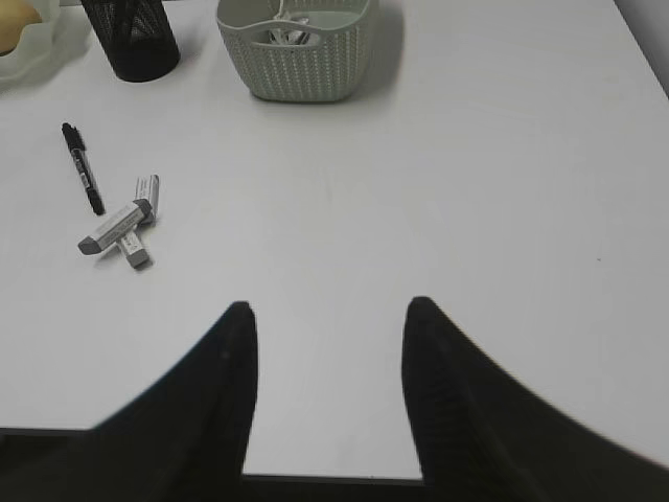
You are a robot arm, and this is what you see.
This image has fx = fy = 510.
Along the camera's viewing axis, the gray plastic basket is 48.4 centimeters out.
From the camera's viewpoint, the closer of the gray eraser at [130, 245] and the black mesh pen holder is the gray eraser.
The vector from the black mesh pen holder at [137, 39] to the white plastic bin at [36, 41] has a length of 15.6 centimeters.
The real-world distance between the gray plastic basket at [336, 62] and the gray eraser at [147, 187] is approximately 20.8 centimeters.
